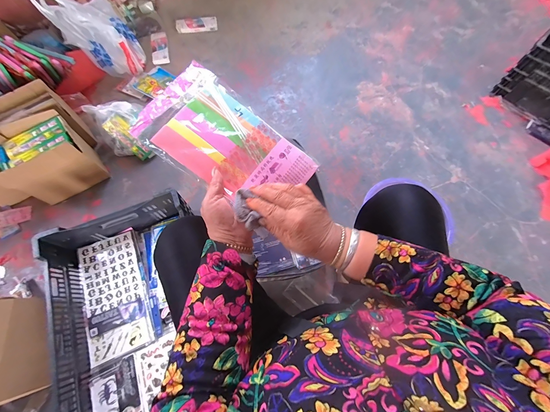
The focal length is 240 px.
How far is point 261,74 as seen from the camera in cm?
120.2

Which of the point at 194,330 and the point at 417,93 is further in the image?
the point at 417,93

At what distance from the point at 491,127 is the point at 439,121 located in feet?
0.770

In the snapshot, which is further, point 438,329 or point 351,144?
point 351,144

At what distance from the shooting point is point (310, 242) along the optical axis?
0.315 m

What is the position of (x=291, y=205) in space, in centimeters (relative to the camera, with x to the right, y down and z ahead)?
(2.2, -0.1, 32.3)

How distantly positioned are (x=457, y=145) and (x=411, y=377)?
1.165 metres

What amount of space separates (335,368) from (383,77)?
137.7cm

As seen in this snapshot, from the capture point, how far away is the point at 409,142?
1058mm

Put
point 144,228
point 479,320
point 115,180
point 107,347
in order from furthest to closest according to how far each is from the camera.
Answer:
point 115,180
point 144,228
point 107,347
point 479,320

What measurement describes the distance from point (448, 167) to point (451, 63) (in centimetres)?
65.6

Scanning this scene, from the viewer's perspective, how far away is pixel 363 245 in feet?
1.071

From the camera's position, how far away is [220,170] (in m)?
0.374

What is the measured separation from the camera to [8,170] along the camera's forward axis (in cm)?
71.0

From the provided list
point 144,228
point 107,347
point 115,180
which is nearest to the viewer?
point 107,347

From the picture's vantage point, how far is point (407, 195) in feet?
1.466

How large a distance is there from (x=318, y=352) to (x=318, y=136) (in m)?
0.924

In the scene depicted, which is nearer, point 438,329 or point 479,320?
point 438,329

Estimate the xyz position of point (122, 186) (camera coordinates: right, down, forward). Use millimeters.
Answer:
(-588, -74, 930)

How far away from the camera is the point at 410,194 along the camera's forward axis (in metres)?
0.447

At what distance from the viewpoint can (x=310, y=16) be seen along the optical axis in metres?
1.411

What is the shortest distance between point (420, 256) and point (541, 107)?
4.375 ft

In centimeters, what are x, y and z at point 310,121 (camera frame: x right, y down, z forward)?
(16.0, -38.0, 108.1)
